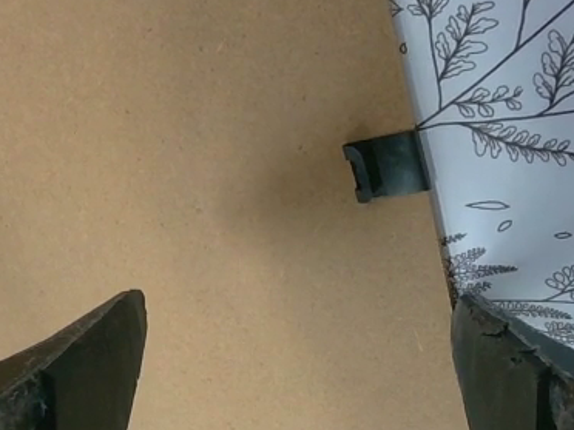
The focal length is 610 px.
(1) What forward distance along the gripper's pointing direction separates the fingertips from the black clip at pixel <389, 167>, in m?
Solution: 0.023
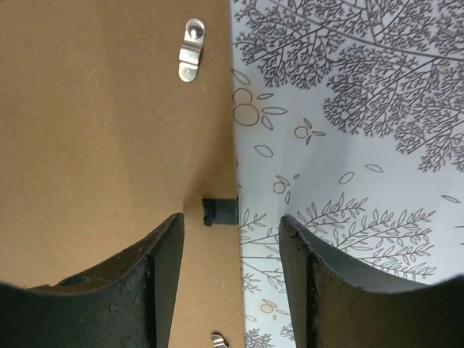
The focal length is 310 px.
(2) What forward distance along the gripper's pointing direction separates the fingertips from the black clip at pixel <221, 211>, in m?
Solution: 0.008
